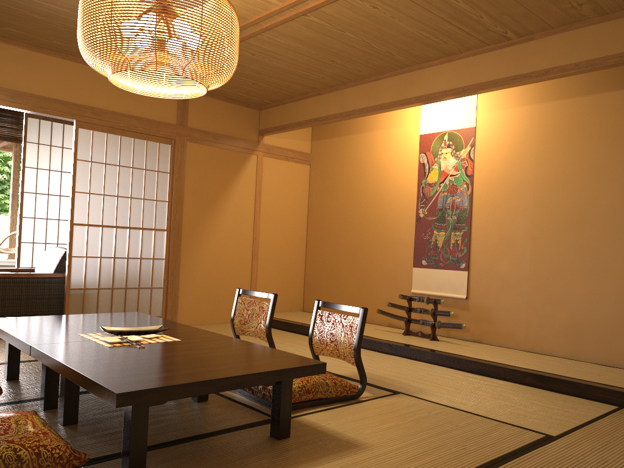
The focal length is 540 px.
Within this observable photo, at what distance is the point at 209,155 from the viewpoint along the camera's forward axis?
5834mm

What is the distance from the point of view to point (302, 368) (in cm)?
240

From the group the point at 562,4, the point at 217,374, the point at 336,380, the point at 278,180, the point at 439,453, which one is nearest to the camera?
the point at 217,374

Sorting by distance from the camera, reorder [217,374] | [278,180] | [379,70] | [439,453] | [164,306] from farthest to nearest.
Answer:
[278,180]
[164,306]
[379,70]
[439,453]
[217,374]

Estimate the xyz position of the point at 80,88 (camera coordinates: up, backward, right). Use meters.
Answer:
(1.42, -4.90, -2.10)

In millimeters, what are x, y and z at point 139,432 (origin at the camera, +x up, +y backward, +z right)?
(-696, -2005, -641)

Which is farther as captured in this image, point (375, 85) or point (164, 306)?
point (164, 306)

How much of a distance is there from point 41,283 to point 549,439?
445 cm

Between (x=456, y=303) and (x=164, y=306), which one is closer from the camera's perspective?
(x=456, y=303)

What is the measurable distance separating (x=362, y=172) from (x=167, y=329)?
11.6ft

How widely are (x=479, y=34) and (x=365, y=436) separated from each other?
296cm

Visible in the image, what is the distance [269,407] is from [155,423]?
63cm

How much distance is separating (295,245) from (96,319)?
3468 millimetres

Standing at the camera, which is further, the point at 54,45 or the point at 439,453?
the point at 54,45

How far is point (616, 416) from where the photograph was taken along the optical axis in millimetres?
3129

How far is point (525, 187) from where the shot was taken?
4736mm

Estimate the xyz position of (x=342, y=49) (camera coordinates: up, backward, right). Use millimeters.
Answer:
(1575, -4346, 243)

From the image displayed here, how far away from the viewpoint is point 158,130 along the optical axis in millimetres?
5412

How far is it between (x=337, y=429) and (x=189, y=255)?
346 cm

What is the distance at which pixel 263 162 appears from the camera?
249 inches

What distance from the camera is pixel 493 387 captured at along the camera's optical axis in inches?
145

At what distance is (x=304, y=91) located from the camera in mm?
5556

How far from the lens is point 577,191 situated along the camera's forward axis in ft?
14.5
